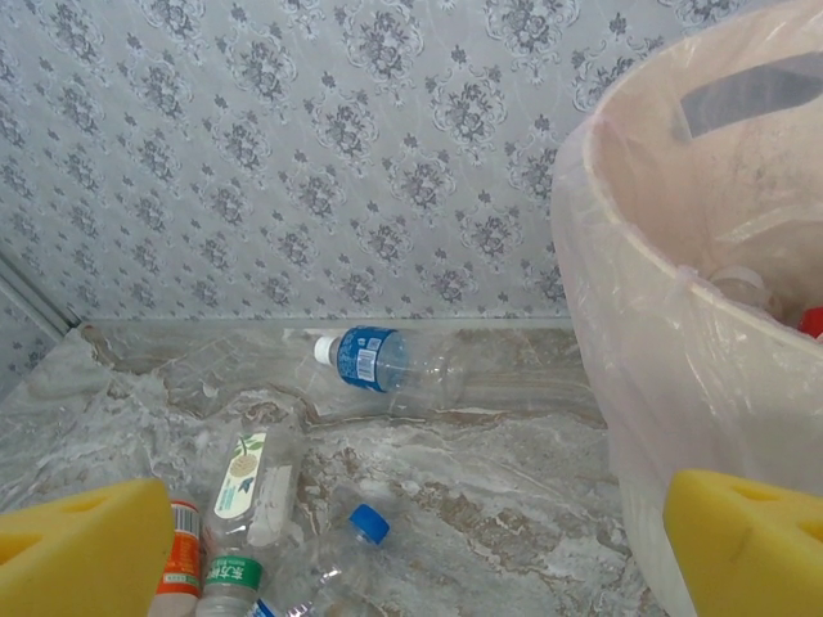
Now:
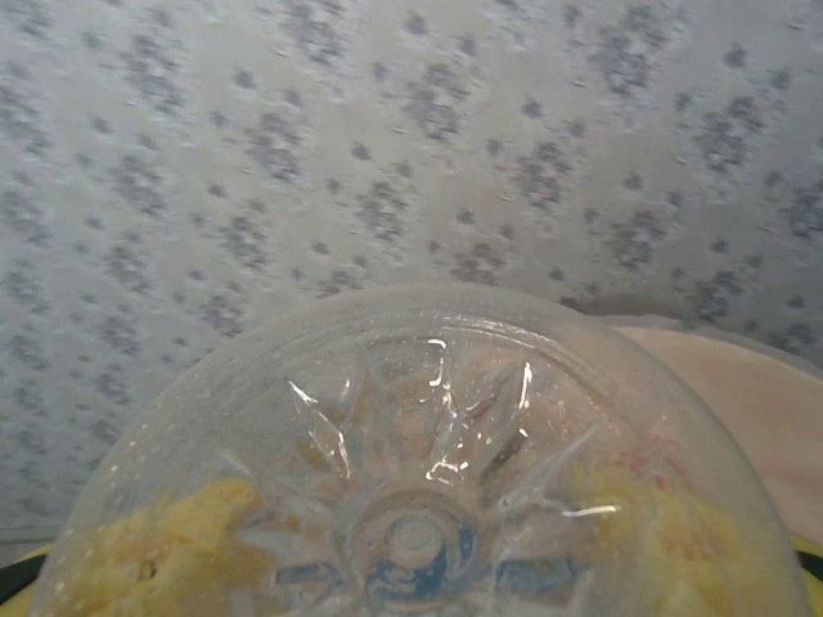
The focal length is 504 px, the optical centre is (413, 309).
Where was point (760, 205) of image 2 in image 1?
out of view
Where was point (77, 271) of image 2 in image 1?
out of view
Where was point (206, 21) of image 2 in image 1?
out of view
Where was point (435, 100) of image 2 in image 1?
out of view
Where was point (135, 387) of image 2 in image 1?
[267, 144]
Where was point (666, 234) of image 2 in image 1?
out of view
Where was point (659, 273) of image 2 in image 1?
out of view
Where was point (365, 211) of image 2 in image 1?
out of view
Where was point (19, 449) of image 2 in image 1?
[138, 222]
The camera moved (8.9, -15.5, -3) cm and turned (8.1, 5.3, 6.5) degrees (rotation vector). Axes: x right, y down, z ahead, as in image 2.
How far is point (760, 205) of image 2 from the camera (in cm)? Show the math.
Match in image 1: out of view, so can't triangulate
Depth by eye ≈ 34.0 cm
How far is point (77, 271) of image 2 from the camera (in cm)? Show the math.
Match in image 1: out of view, so can't triangulate
Depth by eye ≈ 43.4 cm
